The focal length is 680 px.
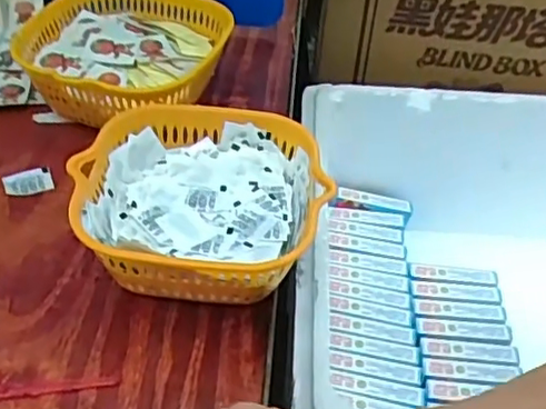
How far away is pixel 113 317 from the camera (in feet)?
1.286

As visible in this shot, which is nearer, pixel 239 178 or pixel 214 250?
pixel 214 250

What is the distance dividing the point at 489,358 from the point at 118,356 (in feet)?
1.322

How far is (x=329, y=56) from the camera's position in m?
1.038

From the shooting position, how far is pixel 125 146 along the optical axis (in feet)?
1.408

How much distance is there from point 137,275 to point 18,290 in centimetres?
8.8

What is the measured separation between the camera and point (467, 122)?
730 millimetres

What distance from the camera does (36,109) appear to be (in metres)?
0.526

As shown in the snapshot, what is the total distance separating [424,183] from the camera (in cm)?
79.5

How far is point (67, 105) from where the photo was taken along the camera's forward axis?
48.9 centimetres

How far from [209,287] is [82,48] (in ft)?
0.796

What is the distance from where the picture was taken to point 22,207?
1.491ft

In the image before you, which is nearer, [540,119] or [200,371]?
[200,371]

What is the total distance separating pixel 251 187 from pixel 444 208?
1.472ft

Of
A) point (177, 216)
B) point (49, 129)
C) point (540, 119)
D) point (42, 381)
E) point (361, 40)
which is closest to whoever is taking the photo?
point (42, 381)

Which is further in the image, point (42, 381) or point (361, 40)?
point (361, 40)

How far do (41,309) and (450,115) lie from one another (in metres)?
0.488

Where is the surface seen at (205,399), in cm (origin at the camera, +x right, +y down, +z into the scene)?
(-3.6, 10.3, 35.8)

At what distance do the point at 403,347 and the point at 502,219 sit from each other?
10.01 inches

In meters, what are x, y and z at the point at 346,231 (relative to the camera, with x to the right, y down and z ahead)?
(0.081, 0.030, 0.756)

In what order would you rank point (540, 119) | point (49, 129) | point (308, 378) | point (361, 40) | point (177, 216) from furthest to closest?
point (361, 40) > point (540, 119) > point (49, 129) > point (308, 378) > point (177, 216)

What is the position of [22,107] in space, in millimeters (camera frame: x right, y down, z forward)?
(-195, -76, 527)

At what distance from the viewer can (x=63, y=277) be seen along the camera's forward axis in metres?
0.413
